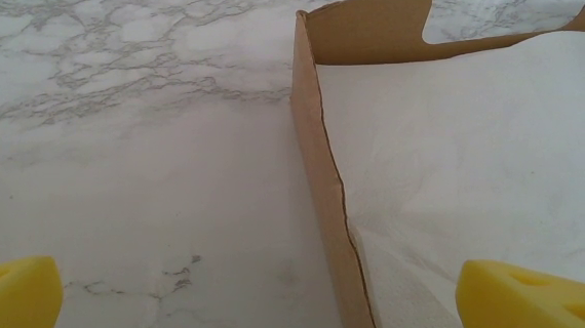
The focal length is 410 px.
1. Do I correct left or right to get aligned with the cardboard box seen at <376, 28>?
right
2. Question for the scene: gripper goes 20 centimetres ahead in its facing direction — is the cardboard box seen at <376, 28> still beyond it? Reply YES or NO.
NO
